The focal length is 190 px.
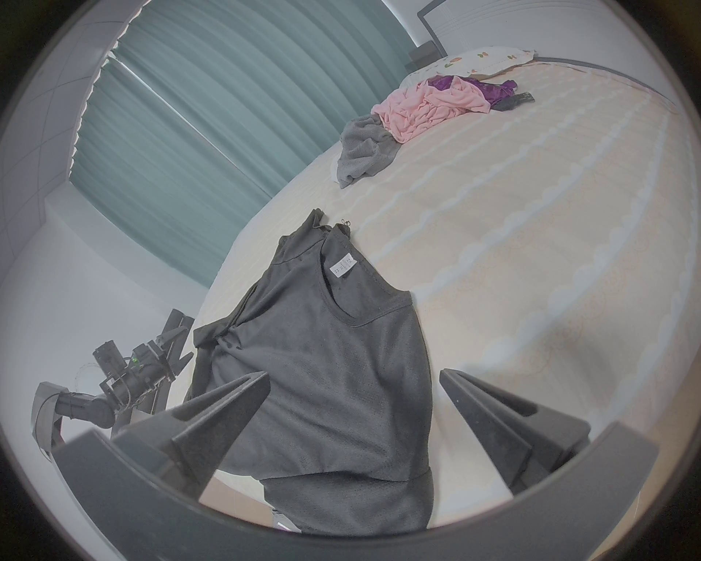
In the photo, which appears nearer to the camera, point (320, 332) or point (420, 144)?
point (320, 332)

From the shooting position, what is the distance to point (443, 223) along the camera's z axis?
183mm

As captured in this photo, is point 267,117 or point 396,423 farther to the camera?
point 267,117

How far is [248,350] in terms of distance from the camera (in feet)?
0.900

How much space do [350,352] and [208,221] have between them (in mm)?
2076

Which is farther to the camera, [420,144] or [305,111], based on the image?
[305,111]

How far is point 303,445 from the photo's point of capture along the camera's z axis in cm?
13.9

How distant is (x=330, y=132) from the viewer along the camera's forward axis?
1212 mm

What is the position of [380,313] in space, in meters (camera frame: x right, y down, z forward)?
(0.028, 0.029, 0.171)

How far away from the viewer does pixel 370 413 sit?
12.7 cm

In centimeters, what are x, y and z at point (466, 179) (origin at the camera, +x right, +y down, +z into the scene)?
(14.3, -12.4, 19.2)

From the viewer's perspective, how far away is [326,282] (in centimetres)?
24.2

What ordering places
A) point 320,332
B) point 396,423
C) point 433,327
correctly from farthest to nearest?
point 320,332, point 433,327, point 396,423

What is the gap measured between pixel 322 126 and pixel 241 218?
108.4 cm

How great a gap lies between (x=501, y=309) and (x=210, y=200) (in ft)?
6.735

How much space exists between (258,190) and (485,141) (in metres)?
1.697

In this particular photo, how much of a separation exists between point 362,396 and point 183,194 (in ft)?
7.045

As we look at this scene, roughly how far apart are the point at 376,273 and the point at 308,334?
0.346ft

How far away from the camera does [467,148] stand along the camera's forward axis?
22.1cm

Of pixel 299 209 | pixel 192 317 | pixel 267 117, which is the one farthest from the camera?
pixel 192 317

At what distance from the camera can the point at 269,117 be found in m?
1.056

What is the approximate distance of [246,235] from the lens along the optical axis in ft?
3.289

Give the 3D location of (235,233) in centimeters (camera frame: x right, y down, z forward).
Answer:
(-115.7, -48.0, 170.8)
